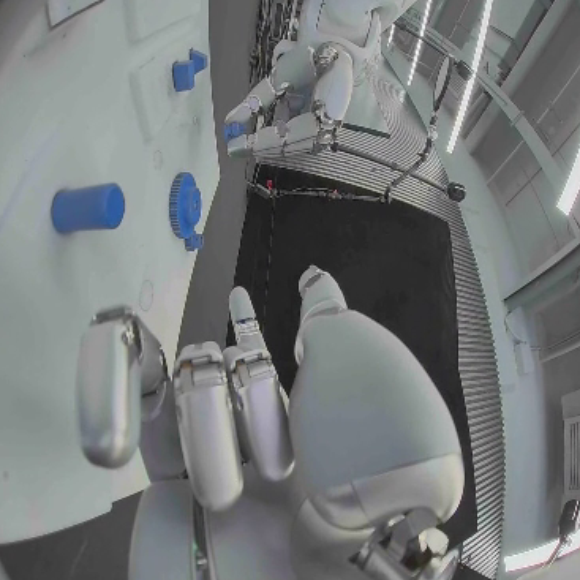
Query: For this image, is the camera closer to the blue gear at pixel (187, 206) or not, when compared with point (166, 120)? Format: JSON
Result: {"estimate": false}
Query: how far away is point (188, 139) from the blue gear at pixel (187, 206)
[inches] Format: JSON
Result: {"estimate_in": 2.8}
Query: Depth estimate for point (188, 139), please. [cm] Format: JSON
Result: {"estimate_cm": 22.4}
